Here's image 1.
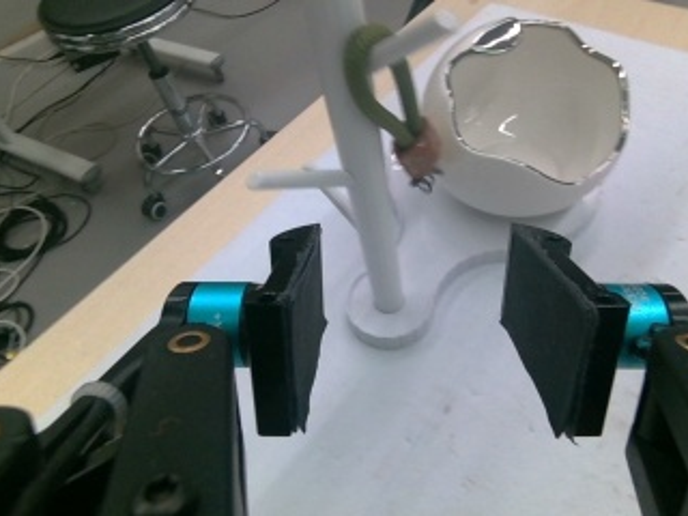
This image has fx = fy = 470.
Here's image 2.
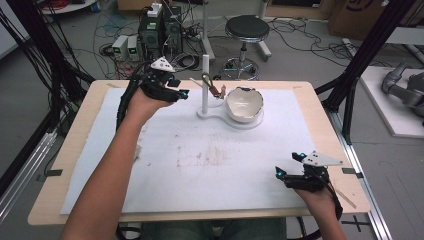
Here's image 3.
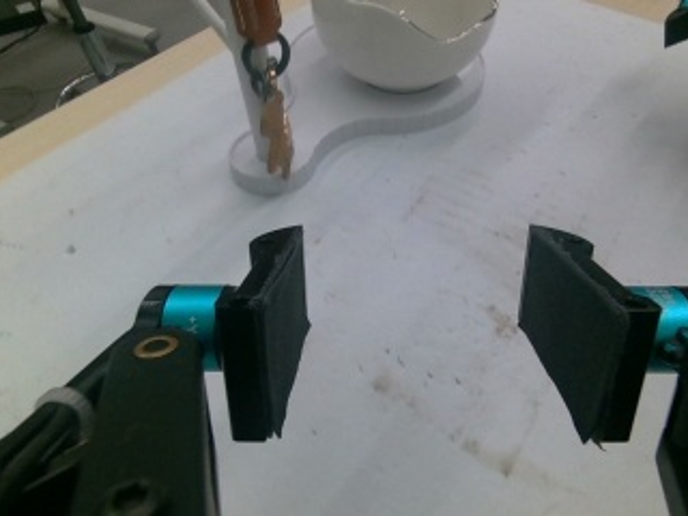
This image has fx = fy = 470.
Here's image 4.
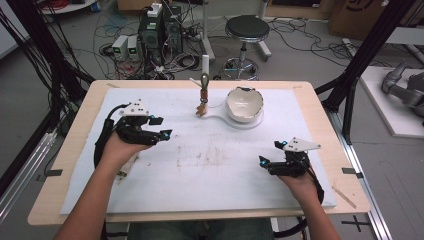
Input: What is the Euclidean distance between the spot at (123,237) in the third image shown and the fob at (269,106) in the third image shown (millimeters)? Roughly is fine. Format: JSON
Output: {"result_mm": 123}
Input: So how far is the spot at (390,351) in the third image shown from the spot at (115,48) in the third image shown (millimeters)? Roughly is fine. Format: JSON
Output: {"result_mm": 1761}
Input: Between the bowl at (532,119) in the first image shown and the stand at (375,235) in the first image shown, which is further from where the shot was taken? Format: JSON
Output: {"result": "bowl"}
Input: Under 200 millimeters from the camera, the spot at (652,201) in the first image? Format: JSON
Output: {"result": false}
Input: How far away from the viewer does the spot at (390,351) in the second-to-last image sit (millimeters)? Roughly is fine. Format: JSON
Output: {"result_mm": 243}
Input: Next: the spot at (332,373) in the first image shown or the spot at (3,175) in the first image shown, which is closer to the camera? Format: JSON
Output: {"result": "spot at (332,373) in the first image shown"}
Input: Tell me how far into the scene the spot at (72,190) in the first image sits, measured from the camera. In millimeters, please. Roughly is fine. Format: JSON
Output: {"result_mm": 1381}
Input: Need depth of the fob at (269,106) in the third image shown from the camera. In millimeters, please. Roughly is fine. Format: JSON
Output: {"result_mm": 264}
